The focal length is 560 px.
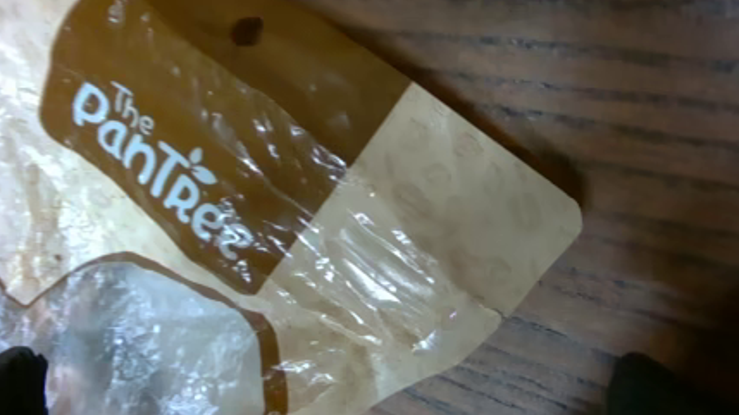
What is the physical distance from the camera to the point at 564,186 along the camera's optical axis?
0.382 ft

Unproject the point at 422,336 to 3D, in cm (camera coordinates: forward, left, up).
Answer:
(12.0, -1.1, -2.7)

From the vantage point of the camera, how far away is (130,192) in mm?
126

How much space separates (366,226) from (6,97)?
3.79 inches

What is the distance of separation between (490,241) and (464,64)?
0.121 ft

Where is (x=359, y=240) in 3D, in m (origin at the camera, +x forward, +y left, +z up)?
(0.115, 0.002, -0.007)

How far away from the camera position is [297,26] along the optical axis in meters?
0.114

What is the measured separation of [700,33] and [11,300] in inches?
6.79

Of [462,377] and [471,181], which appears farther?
[462,377]

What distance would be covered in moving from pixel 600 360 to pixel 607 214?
0.109ft

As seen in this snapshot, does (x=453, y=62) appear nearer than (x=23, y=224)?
Yes

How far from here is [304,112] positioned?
11.0 centimetres

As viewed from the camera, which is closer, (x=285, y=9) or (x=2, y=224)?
(x=285, y=9)

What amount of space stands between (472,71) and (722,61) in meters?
0.044

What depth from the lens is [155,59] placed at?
4.51 inches

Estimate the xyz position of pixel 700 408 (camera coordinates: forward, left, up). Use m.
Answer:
(0.076, -0.043, -0.026)

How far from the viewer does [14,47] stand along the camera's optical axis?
12.7 cm

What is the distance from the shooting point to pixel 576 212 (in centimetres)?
11.4

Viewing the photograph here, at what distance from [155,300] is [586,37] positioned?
0.369 ft

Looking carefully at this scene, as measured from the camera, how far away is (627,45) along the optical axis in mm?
105

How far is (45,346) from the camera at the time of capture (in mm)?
147
